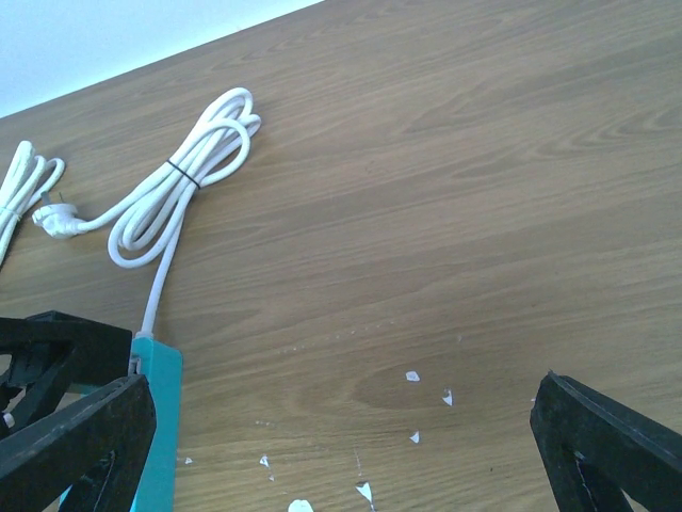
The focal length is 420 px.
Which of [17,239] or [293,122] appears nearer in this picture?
[293,122]

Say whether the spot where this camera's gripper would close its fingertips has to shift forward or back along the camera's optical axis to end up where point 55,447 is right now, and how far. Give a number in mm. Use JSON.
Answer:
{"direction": "back", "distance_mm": 31}

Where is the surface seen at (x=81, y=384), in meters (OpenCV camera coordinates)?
(-0.133, 0.064, 0.209)

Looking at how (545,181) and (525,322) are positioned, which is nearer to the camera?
(525,322)

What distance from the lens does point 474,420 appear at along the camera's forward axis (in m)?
0.21

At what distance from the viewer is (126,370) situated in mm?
236

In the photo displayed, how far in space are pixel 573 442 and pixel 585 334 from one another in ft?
0.54

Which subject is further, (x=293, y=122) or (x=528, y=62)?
(x=293, y=122)

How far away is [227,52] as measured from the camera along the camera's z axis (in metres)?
0.47

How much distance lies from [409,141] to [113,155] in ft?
1.02

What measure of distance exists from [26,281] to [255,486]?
295 millimetres

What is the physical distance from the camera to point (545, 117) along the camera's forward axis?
11.77 inches

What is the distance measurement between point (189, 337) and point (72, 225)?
0.549 ft

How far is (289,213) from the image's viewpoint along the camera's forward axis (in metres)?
0.32

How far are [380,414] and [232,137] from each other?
0.26 m

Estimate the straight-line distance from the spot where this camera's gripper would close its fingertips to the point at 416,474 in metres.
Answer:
0.14

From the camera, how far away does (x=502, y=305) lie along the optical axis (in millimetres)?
240

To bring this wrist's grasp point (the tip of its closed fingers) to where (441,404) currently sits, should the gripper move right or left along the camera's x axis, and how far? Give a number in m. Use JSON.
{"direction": "right", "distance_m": 0.053}

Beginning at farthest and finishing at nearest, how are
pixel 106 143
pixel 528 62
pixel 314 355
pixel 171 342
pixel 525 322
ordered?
1. pixel 106 143
2. pixel 528 62
3. pixel 171 342
4. pixel 314 355
5. pixel 525 322

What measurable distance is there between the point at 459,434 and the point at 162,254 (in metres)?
0.26

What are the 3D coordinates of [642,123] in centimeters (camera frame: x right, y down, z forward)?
(19.9, -8.9, 27.5)

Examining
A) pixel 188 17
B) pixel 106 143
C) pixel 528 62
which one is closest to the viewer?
pixel 528 62

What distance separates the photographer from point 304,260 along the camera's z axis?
29.6cm

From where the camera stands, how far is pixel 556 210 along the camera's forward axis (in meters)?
0.26

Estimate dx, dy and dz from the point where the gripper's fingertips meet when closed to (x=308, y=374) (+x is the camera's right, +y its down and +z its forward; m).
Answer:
(-0.021, 0.038, 0.157)

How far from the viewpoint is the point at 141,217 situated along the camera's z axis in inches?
12.82

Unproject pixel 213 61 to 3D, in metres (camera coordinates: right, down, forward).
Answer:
(-0.146, -0.223, 0.470)
